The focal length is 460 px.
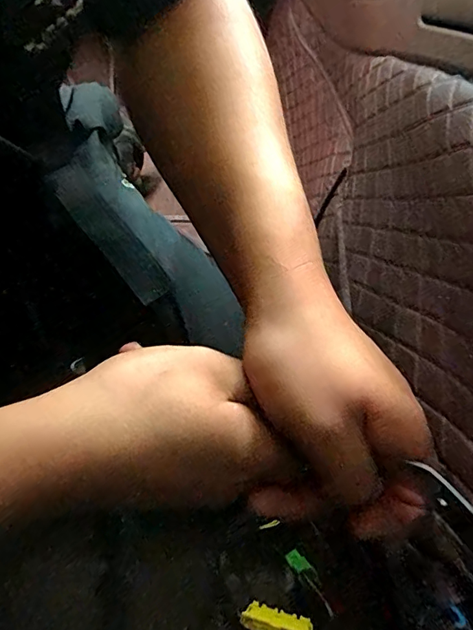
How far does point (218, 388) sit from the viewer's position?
20.4 centimetres

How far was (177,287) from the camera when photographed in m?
0.378

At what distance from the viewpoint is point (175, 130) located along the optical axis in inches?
11.08

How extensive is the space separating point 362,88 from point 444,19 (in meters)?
0.156

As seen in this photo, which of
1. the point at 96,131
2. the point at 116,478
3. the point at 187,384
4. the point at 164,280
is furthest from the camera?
the point at 96,131

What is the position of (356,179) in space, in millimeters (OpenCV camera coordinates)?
(109, -123, 418)

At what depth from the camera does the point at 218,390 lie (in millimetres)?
203

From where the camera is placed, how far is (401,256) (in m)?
0.323

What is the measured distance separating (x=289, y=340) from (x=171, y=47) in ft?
0.619

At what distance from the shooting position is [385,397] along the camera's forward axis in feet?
0.653

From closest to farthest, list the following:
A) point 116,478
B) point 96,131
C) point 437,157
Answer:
point 116,478 < point 437,157 < point 96,131

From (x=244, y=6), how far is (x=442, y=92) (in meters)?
0.133

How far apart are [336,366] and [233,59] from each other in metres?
0.187

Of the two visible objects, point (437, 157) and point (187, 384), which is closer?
point (187, 384)

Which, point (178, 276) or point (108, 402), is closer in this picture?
point (108, 402)

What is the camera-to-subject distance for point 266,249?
0.220m

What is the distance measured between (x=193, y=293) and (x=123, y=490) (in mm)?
219

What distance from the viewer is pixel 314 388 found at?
196 millimetres

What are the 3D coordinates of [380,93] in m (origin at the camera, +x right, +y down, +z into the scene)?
(0.124, -0.191, 0.396)

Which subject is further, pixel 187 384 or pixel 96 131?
pixel 96 131

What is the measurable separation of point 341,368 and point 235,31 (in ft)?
0.694

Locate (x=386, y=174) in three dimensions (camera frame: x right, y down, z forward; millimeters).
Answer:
(118, -110, 363)

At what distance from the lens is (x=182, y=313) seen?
374mm
